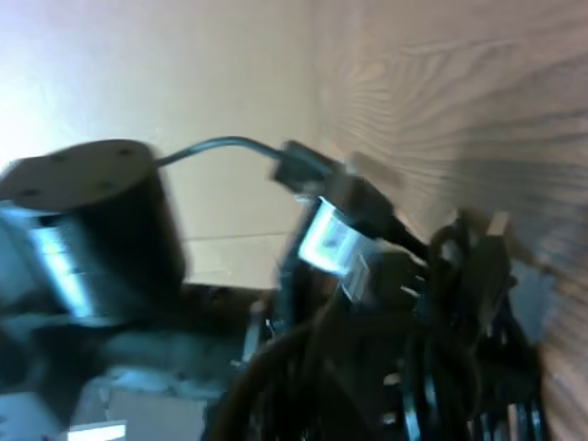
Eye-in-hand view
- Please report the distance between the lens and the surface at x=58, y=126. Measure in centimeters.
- 82.2 centimeters.
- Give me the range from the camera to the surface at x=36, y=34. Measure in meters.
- 0.776 meters.
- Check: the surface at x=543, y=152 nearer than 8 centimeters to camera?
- No.
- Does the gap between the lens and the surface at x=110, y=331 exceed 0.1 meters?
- Yes.
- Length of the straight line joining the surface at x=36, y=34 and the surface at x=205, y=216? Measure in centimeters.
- 48.0 centimeters.
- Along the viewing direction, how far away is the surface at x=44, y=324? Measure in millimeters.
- 171 millimeters.
